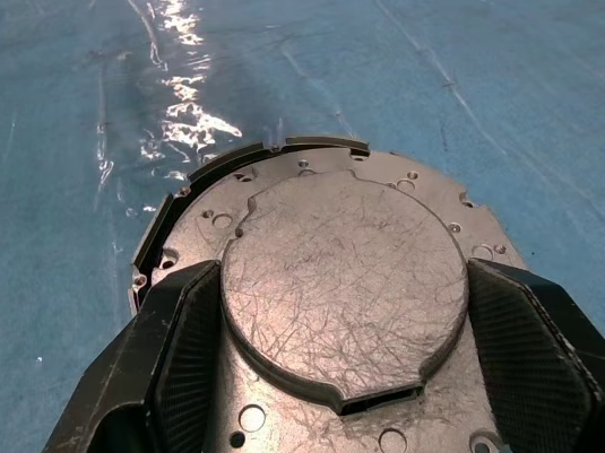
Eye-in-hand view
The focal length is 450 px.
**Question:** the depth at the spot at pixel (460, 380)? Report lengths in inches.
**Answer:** Its depth is about 3 inches.

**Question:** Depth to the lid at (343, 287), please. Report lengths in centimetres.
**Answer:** About 9 centimetres from the camera.

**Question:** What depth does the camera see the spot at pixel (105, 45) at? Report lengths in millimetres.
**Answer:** About 277 millimetres from the camera.

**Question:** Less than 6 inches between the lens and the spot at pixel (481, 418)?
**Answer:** yes

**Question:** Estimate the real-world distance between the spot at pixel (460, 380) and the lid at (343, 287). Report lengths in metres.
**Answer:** 0.03 metres

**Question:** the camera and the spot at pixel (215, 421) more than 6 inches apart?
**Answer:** no

